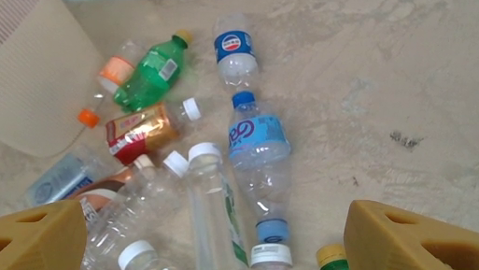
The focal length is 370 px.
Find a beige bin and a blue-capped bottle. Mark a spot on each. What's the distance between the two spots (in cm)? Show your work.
Beige bin: pixel (7, 63), depth ≈ 46.8 cm
Blue-capped bottle: pixel (236, 61), depth ≈ 50.6 cm
Difference across the image ≈ 29.5 cm
Depth difference = 50.6 − 46.8 = 3.8 cm
Total distance = √(difference across the image² + depth difference²) = √(29.5² + 3.8²) = 29.7 cm
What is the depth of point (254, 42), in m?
0.589
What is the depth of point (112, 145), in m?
0.488
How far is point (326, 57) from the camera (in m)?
0.521
